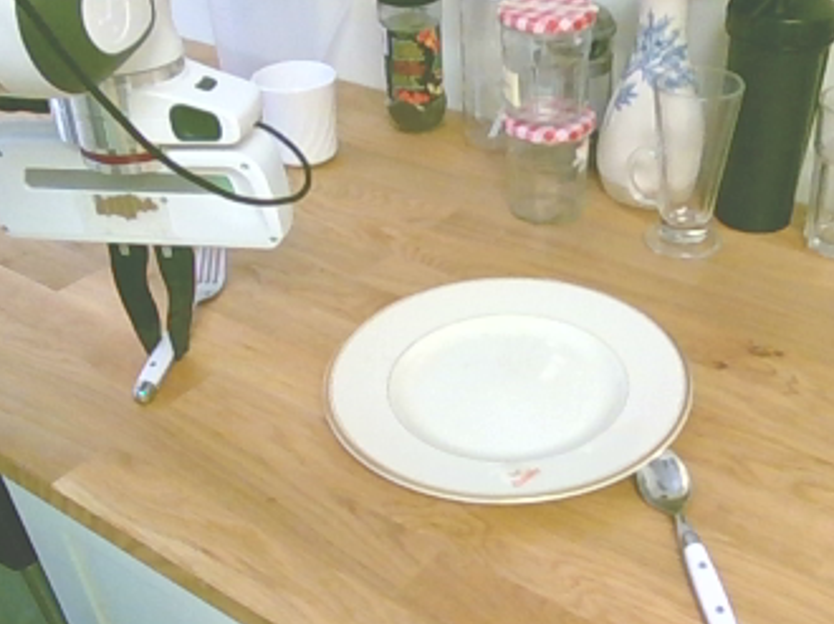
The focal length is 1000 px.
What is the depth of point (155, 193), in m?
0.661
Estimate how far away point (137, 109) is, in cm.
60.8
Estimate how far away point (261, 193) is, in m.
0.651
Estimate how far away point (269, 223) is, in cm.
66.5
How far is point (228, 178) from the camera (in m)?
0.652
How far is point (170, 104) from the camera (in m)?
0.611
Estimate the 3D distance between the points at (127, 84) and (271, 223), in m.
0.120
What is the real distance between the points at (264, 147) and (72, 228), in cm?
14.7
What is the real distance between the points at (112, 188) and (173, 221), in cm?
4.3
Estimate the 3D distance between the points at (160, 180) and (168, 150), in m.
0.032
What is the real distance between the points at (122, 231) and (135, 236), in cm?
0.9
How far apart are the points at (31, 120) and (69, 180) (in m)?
0.044
